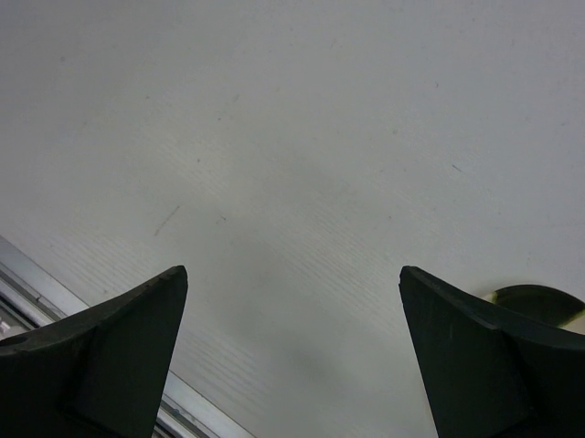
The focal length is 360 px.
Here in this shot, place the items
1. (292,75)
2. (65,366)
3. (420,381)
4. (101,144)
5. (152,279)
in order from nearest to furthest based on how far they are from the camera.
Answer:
(65,366) < (152,279) < (420,381) < (101,144) < (292,75)

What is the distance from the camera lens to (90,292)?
274 mm

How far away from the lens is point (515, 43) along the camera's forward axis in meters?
0.345

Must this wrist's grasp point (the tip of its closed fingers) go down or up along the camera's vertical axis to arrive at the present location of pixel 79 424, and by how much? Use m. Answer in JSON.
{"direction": "down", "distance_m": 0.020}

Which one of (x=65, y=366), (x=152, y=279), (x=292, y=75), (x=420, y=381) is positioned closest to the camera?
(x=65, y=366)

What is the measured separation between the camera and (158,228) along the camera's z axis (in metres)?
0.288

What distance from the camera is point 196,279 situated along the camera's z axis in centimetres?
28.0

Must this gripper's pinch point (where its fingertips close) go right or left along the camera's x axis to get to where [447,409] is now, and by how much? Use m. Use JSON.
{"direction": "right", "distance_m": 0.047}

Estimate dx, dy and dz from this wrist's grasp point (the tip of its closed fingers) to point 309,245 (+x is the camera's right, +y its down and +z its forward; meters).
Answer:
(0.012, -0.004, 0.142)

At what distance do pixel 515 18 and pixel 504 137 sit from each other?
0.131 metres

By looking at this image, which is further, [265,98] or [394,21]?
[394,21]

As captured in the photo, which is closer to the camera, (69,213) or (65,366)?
(65,366)

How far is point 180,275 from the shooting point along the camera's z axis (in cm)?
14.4

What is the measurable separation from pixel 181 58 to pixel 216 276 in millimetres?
200

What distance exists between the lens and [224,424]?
258 millimetres

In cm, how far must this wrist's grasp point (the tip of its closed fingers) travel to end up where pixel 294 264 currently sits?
13.8

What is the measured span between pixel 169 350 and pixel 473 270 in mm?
251

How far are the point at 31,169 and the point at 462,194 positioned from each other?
1.189 feet

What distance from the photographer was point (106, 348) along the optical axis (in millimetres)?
87

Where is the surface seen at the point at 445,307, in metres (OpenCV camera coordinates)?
(0.044, 0.026, 0.105)

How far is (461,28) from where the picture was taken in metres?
0.346

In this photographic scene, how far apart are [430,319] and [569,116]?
325 millimetres

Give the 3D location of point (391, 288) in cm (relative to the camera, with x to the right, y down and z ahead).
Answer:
(7.5, 5.4, 28.5)

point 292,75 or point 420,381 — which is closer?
point 420,381

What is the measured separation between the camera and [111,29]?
0.326m

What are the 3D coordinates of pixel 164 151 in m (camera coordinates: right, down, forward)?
(-0.111, -0.060, 0.303)

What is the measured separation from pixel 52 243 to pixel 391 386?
28.6cm
